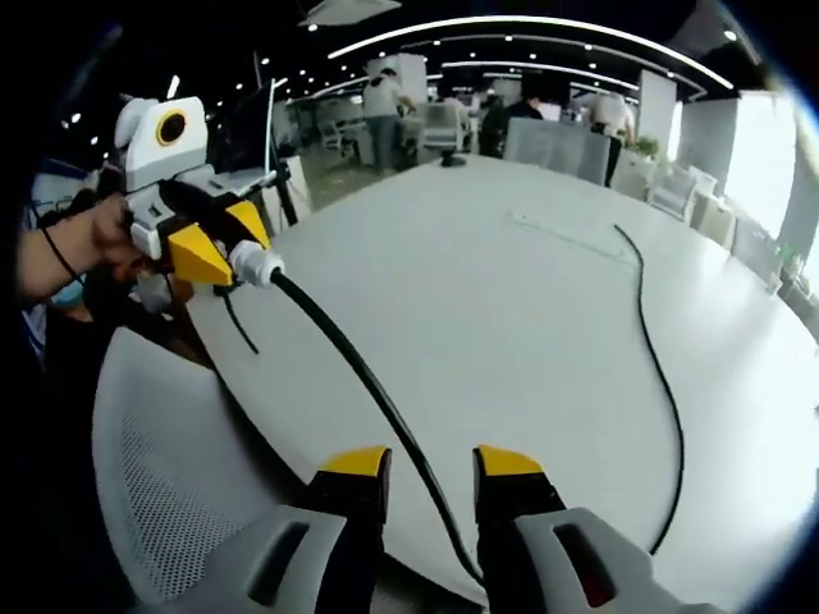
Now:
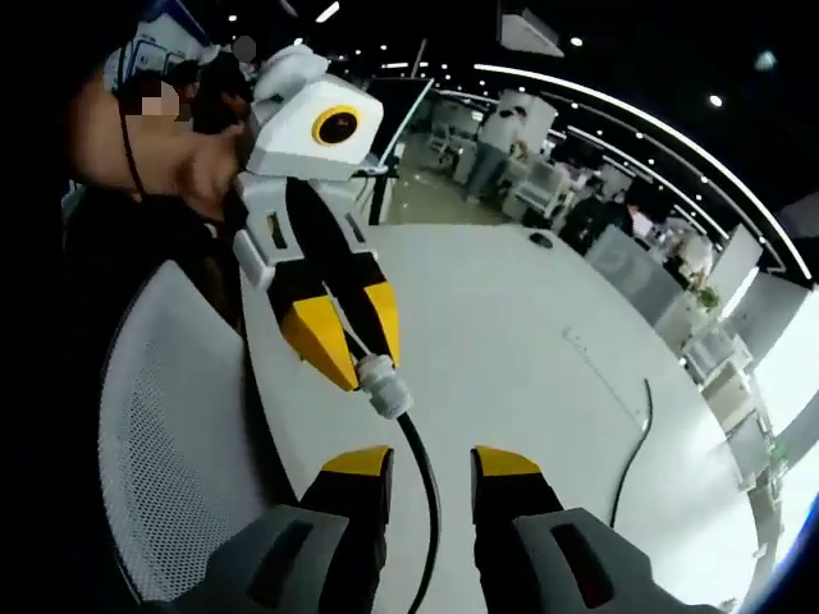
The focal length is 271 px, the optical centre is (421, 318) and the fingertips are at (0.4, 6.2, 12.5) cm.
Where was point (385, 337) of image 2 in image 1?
[250, 231]
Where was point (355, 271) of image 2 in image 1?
[218, 207]
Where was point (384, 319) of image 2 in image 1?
[246, 221]
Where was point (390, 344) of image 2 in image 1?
[256, 234]
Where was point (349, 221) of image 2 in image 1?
[211, 183]
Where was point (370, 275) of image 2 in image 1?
[231, 202]
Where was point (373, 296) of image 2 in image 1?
[233, 211]
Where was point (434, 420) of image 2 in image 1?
[404, 360]
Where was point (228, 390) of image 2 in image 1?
[216, 419]
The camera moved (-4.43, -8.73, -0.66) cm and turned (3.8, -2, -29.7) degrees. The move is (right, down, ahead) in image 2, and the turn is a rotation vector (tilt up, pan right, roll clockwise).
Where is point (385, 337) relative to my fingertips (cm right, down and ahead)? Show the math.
Same point in image 1: (250, 231)
Lens distortion: too large to triangulate
Depth ≈ 13.7 cm
Right of the camera = (x − centre x) × depth / focal length = (385 − 421) × 13.7 / 271 = -1.8 cm
Down from the camera = (y − centre y) × depth / focal length = (337 − 318) × 13.7 / 271 = 1.0 cm
From the fingertips = (right, down, depth) − fingertips = (-1.8, 1.0, 13.7) − (0.4, 6.2, 12.5) = (-2.2, -5.2, 1.2) cm
If I closed now, would that point be between the fingertips? no
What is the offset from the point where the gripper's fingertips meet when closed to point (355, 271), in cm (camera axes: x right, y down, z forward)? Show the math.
Same point in image 1: (218, 207)
Lens distortion: too large to triangulate
Depth ≈ 14.2 cm
Right of the camera = (x − centre x) × depth / focal length = (355 − 421) × 14.2 / 271 = -3.5 cm
Down from the camera = (y − centre y) × depth / focal length = (271 − 318) × 14.2 / 271 = -2.5 cm
From the fingertips = (right, down, depth) − fingertips = (-3.5, -2.5, 14.2) − (0.4, 6.2, 12.5) = (-3.9, -8.7, 1.7) cm
If I closed now, would that point be between the fingertips? no
